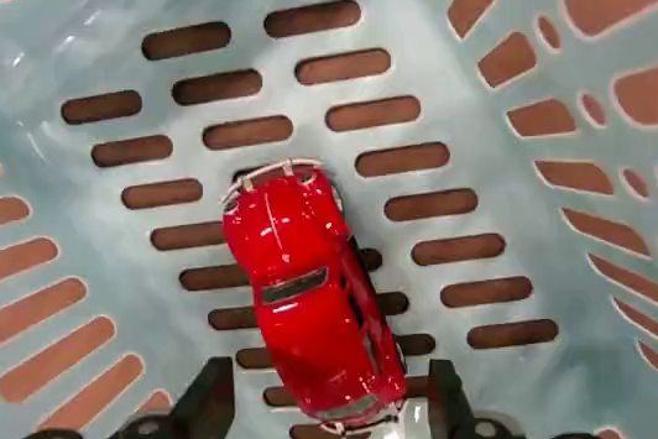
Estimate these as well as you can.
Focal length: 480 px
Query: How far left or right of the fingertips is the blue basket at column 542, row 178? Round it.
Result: It comes to 0.07 m right.
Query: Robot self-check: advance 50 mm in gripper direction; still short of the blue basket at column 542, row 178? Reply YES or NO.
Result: NO
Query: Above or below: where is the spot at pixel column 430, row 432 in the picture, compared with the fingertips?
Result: In the picture, the spot at pixel column 430, row 432 is below the fingertips.
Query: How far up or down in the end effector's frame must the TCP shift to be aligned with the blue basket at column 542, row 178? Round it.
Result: It's 0.06 m up.
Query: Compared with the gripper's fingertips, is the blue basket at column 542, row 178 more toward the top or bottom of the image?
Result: The blue basket at column 542, row 178 is nearer the top of the image than the gripper's fingertips.
